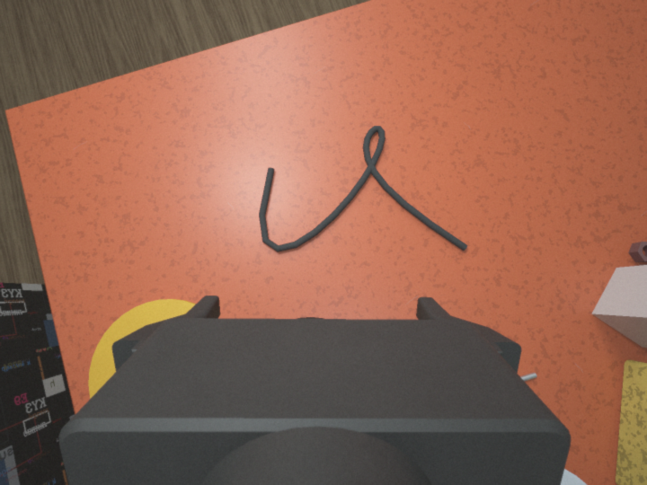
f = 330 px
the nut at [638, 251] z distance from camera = 21.2 cm
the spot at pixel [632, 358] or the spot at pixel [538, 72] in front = the spot at pixel [632, 358]
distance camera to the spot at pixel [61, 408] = 58.8 cm
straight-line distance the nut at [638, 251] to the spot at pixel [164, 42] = 115.5 cm
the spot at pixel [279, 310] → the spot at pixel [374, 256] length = 7.1 cm
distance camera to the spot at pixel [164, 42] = 94.9 cm
